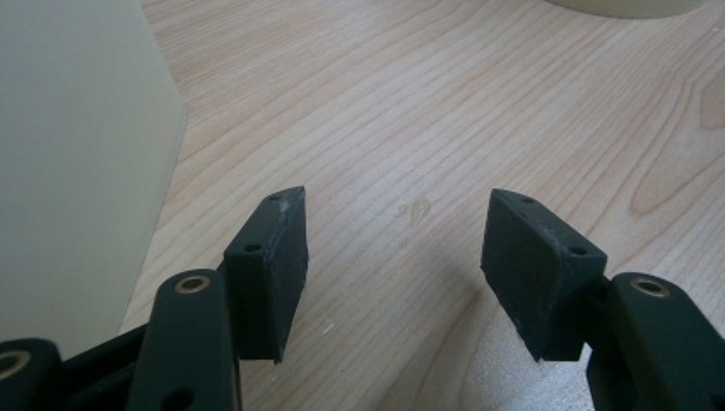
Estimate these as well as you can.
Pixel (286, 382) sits 97 mm from the camera.
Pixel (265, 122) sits 144 mm from the camera.
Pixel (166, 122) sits 127 mm from the camera.
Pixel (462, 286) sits 111 mm from the camera.
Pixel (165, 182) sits 125 mm from the camera.
